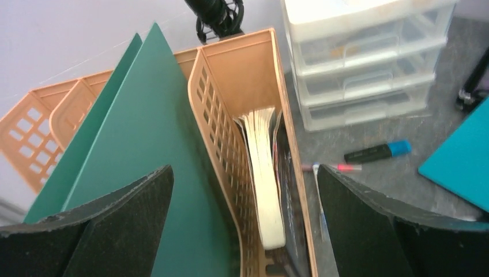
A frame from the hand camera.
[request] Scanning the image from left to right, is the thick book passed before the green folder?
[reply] No
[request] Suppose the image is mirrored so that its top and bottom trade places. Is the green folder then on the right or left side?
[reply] Left
